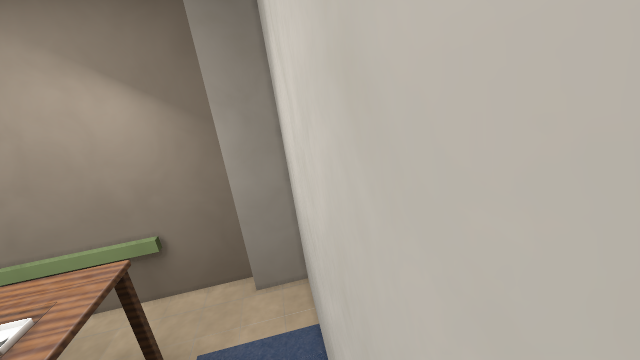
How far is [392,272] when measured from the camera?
0.220 meters

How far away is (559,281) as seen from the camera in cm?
8.0

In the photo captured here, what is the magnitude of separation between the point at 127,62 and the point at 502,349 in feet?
7.681

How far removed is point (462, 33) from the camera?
98 mm

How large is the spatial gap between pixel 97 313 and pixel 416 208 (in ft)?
9.832

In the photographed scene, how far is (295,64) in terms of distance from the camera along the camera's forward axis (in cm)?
54.6

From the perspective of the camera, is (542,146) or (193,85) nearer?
(542,146)

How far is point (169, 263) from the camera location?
2276 mm

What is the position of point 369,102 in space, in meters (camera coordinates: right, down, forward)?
(0.035, -0.054, 0.199)

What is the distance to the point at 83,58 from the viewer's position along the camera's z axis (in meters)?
1.802

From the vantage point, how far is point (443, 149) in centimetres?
12.3

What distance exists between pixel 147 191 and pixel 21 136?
80.7 centimetres

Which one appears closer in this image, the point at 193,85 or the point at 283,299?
the point at 193,85

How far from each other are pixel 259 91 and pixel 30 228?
1.903 metres

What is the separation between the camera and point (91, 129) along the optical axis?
6.292ft

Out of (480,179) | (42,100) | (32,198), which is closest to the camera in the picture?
(480,179)

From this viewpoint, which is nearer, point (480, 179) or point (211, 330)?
point (480, 179)

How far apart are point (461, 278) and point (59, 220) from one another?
272.6 centimetres

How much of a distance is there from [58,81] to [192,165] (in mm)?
937

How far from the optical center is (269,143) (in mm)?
1967

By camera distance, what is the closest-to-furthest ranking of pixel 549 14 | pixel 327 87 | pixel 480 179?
pixel 549 14 < pixel 480 179 < pixel 327 87

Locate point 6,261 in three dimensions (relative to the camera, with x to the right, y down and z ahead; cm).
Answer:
(-225.6, 58.7, 204.5)

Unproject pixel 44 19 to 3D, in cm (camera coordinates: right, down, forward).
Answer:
(-166.1, -96.8, 171.3)
